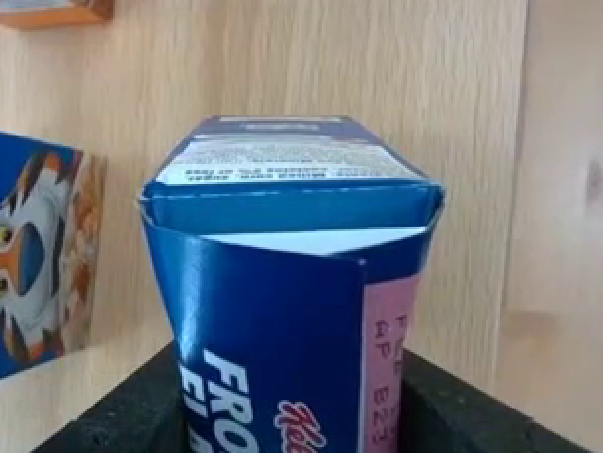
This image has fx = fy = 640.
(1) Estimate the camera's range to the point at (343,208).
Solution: 0.08 metres.
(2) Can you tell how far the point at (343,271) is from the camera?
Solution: 0.07 metres.
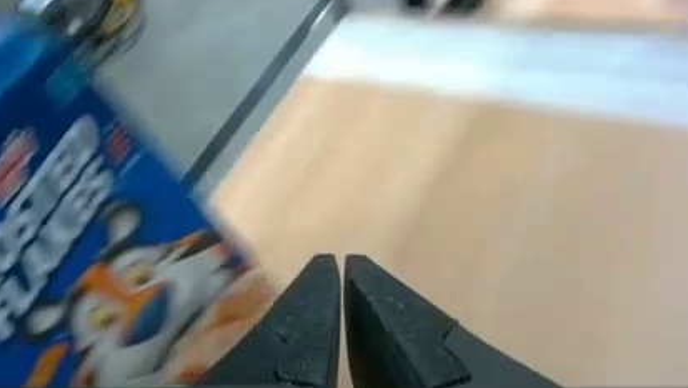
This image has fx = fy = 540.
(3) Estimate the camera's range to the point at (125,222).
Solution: 0.14 metres.
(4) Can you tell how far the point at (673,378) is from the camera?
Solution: 0.15 metres.
